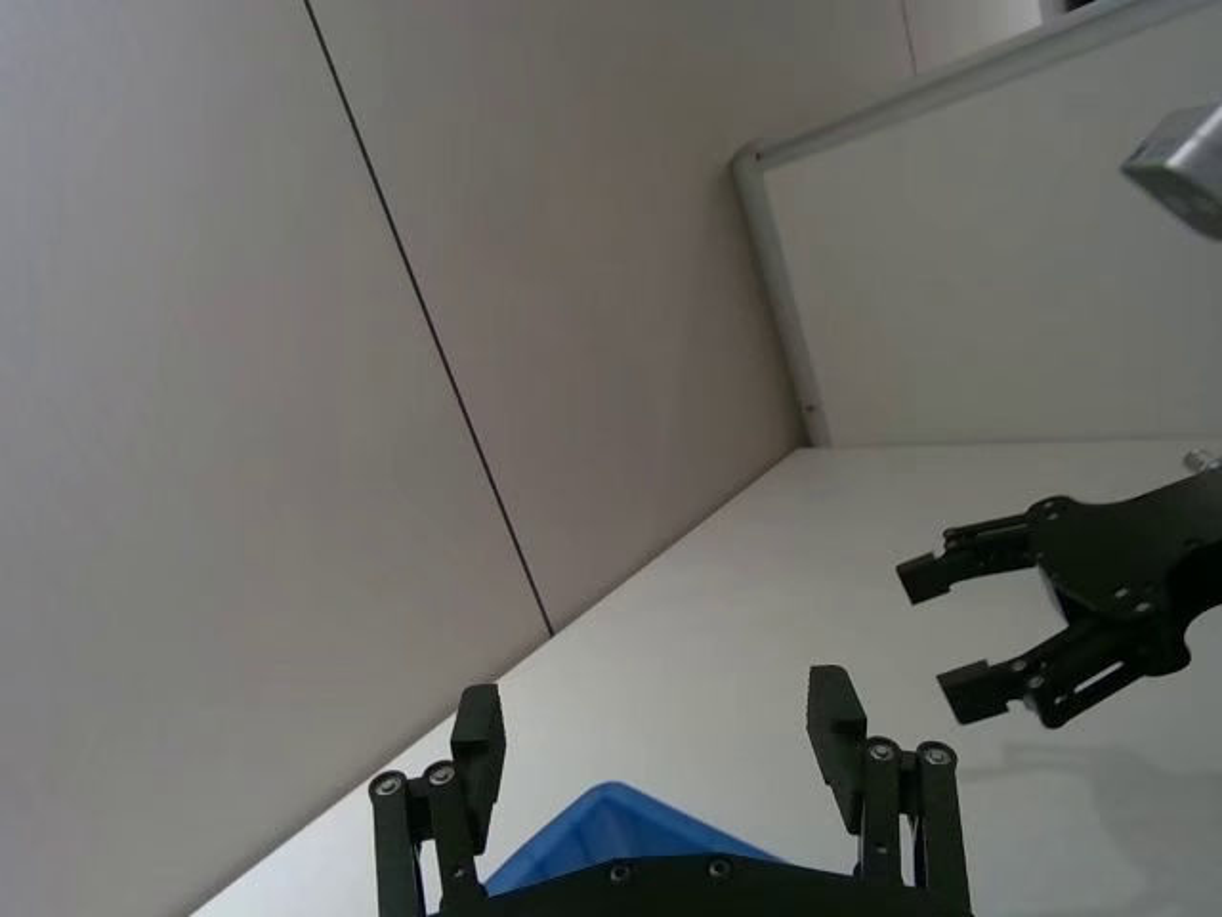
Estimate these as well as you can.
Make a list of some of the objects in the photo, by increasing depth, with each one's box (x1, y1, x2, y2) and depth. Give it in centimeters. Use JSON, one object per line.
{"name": "blue plastic bin", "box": [487, 781, 779, 894], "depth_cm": 33.2}
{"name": "whiteboard", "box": [735, 0, 1222, 445], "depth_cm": 69.5}

